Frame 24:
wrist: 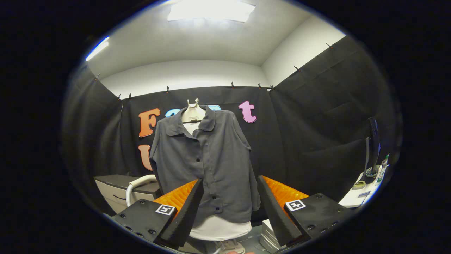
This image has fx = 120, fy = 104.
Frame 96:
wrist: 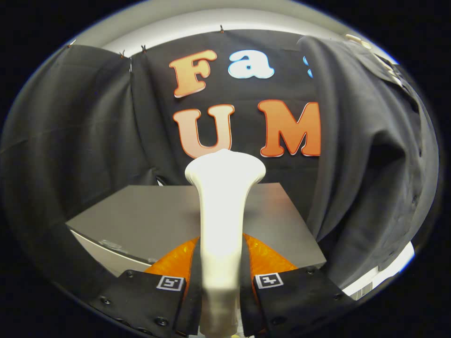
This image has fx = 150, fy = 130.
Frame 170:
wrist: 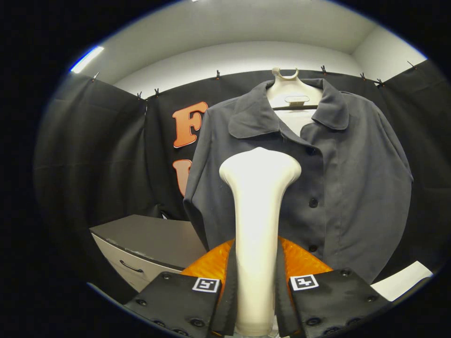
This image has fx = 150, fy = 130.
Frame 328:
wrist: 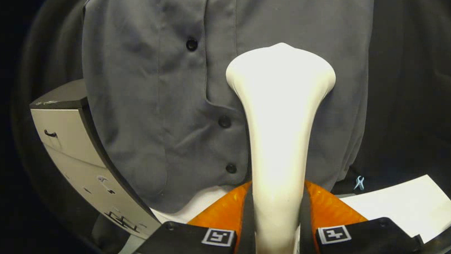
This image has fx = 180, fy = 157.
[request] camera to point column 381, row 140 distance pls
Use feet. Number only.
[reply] 2.6
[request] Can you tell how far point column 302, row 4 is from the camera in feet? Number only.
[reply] 0.5
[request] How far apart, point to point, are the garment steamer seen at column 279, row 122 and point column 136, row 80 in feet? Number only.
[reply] 0.7
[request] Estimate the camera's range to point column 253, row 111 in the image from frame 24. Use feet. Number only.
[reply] 4.5
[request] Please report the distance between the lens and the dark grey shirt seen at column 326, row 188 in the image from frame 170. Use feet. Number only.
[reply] 0.7
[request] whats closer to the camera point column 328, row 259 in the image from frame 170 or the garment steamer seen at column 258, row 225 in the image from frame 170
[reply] garment steamer seen at column 258, row 225 in the image from frame 170
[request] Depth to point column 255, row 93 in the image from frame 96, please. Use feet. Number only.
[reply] 2.3
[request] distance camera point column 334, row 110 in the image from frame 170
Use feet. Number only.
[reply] 0.7
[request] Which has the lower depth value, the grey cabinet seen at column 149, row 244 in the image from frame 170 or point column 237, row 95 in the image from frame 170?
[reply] grey cabinet seen at column 149, row 244 in the image from frame 170
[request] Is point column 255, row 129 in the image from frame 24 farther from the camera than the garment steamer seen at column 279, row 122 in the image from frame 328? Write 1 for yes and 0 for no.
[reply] 1
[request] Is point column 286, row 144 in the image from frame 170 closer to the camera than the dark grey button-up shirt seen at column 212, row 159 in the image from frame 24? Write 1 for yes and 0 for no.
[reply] 1
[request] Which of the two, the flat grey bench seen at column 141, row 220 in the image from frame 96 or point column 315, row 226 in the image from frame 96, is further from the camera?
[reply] flat grey bench seen at column 141, row 220 in the image from frame 96
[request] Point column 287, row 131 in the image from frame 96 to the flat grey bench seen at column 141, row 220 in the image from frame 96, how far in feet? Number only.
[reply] 2.4
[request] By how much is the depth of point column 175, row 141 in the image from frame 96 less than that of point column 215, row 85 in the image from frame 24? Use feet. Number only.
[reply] 1.8
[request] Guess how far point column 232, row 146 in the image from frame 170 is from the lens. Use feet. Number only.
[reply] 0.9
